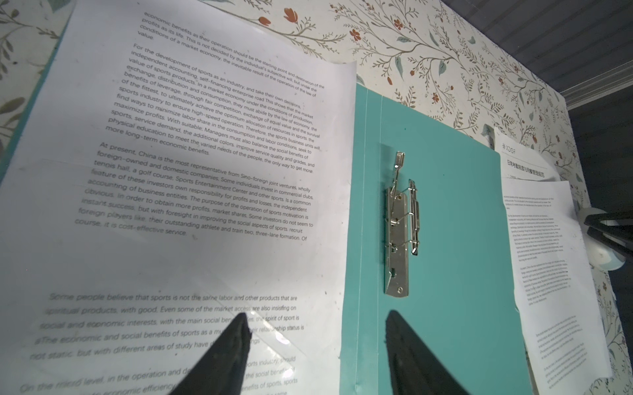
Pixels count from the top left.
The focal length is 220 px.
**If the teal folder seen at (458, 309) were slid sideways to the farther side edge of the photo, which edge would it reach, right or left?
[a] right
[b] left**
b

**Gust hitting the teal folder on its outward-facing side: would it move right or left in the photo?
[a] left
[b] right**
a

